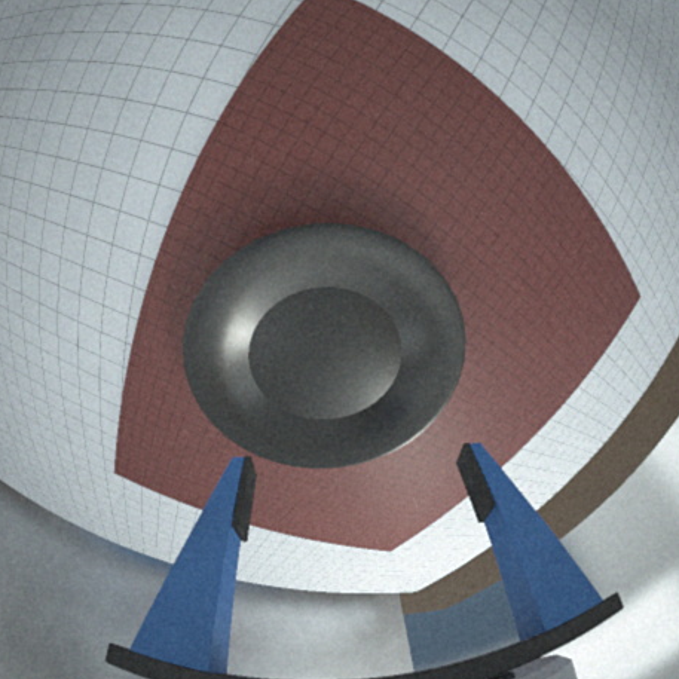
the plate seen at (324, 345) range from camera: 184 millimeters
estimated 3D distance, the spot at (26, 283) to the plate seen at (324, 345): 227 millimeters
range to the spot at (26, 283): 143 millimeters
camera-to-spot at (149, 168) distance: 129 millimeters
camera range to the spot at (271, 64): 111 millimeters
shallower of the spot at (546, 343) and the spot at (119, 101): the spot at (119, 101)
